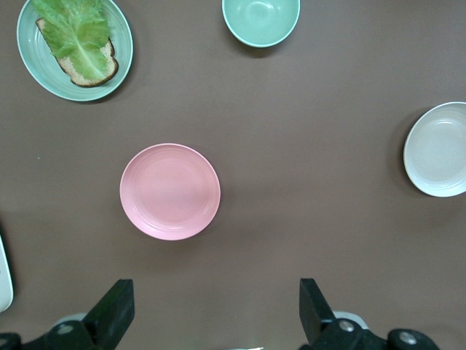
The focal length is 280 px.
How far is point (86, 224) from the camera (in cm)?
58.8
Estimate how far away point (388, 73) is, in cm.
56.2
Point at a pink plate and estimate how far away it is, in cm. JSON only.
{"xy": [169, 191], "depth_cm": 58.3}
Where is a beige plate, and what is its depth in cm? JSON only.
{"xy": [439, 149], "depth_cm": 59.3}
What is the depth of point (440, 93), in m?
0.58
